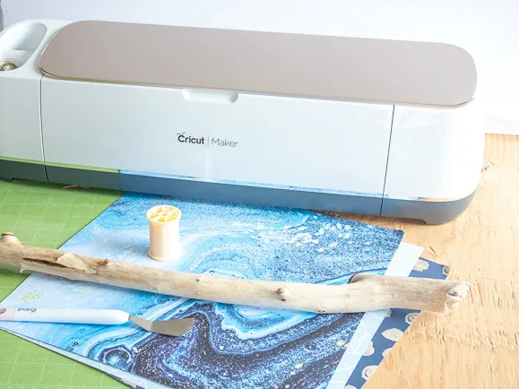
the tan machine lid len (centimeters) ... 47.0
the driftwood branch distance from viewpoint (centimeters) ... 110.4
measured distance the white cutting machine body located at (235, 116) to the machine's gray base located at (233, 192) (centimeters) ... 9.4
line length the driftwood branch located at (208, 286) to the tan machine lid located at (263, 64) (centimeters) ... 26.8
